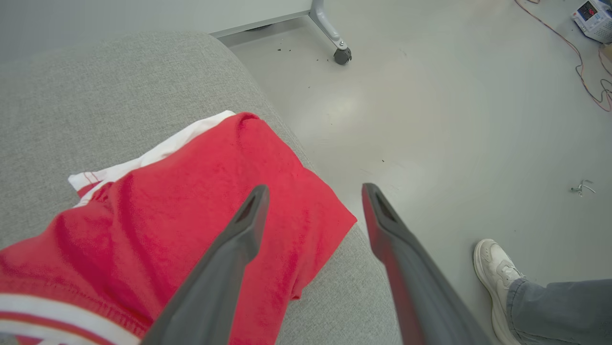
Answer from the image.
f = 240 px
Q: What's the z-distance of point (485, 190) from the camera?
A) 124.8 centimeters
B) 69.8 centimeters
A: B
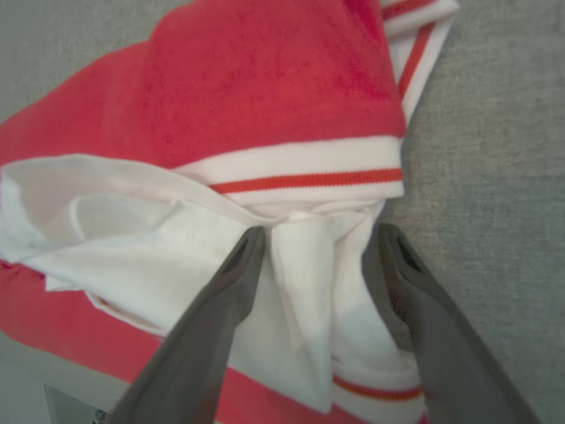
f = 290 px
Q: What's the z-distance of point (534, 92) from the camera?
A) 7.2 centimeters
B) 3.4 centimeters
A: A
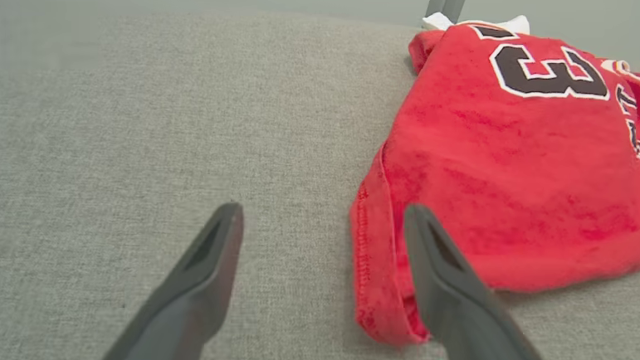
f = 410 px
Q: What's the z-distance of point (540, 191) from the camera?
A) 39.3 centimeters
B) 19.9 centimeters
A: B
